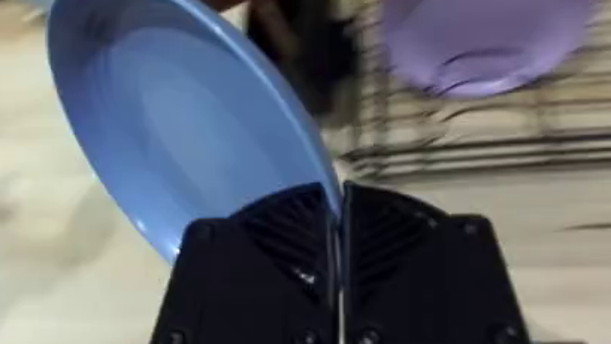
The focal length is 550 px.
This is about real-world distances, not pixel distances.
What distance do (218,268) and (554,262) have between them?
378 millimetres

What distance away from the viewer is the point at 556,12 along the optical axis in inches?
17.42

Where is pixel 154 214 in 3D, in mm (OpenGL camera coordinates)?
(-69, -19, -255)

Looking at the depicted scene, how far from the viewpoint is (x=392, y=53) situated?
48.4 centimetres

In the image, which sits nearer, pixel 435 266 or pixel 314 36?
pixel 435 266

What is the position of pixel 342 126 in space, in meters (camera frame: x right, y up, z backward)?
(0.037, 0.045, -0.535)

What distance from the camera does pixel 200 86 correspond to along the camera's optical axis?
221 mm

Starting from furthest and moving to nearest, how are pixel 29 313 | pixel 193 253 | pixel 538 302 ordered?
pixel 29 313 → pixel 538 302 → pixel 193 253

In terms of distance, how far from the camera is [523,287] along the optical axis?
1.441ft

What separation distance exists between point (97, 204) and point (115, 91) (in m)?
0.363

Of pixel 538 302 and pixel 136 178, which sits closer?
pixel 136 178

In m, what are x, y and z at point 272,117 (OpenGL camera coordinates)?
(-0.012, 0.021, -0.207)

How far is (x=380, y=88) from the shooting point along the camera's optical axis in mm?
538

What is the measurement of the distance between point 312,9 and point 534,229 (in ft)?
0.862

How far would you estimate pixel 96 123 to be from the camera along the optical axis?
9.56 inches

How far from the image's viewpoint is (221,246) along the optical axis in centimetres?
15.1

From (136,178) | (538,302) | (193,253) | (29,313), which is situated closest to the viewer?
(193,253)

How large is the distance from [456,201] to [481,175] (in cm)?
3.3

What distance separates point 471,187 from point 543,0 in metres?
0.170

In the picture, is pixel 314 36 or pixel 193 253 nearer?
pixel 193 253

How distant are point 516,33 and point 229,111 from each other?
13.40 inches

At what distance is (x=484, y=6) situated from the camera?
1.483ft

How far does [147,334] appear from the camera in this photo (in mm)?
502
